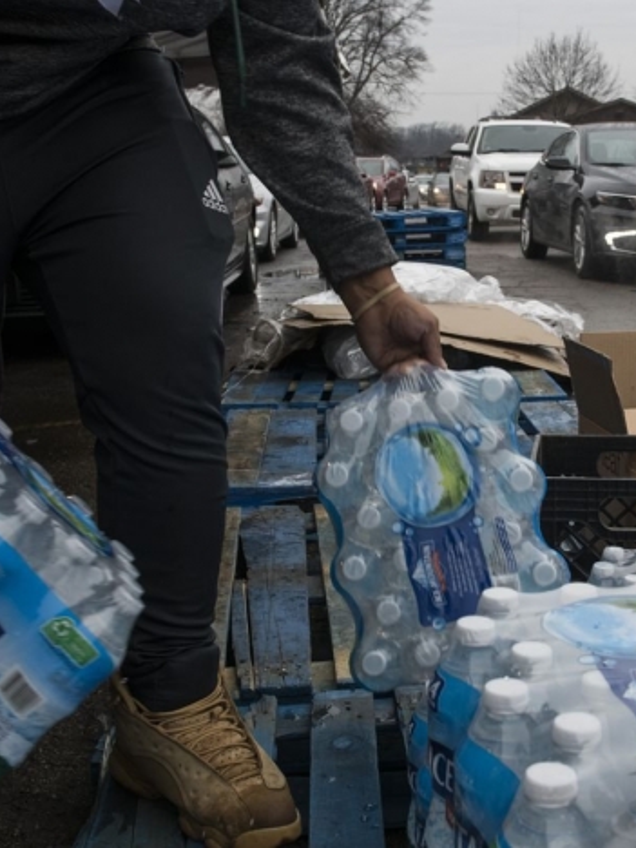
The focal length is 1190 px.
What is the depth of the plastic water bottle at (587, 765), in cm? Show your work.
Opposite edges: (558, 714), (608, 833)
Actual span ~ 13.8 cm
Apparent span = sqrt((608 - 558)**2 + (833 - 714)**2) = 129 px
Distance from the camera = focal length * actual span / apparent span = 1190 * 13.8 / 129 = 127.3 cm
